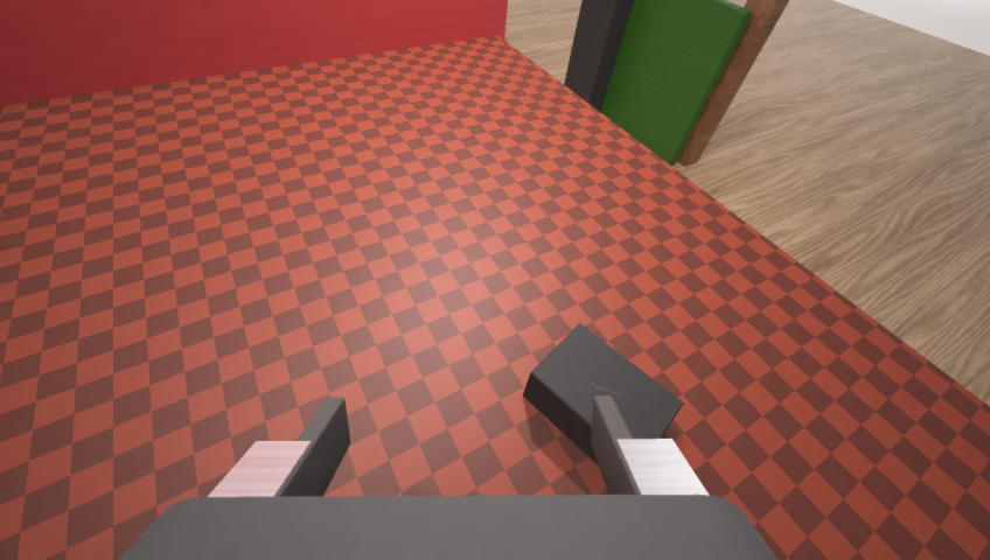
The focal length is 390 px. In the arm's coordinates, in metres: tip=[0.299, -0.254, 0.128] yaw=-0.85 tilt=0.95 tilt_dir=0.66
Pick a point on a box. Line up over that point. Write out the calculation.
Box: pixel (591, 376)
Where the gripper would land, going straight down: (466, 464)
Gap right in the image: about 0.062 m
Gap up in the image: about 0.036 m
Image right, in the arm's axes = (cos(yaw), sin(yaw)) = (cos(-0.85), sin(-0.85)) = (0.660, -0.751)
Image up, in the arm's axes = (-sin(yaw), cos(yaw)) = (0.751, 0.660)
Move = gap right * image right + gap up * image up = 0.062 * (0.660, -0.751) + 0.036 * (0.751, 0.660) = (0.068, -0.023) m
Goal = tip + move = (0.299, -0.254) + (0.068, -0.023) = (0.367, -0.277) m
Length of the move = sqrt(0.068^2 + (-0.023)^2) = 0.072 m
Lined up to begin with (within 0.02 m)? 0.072 >= 0.02, so no
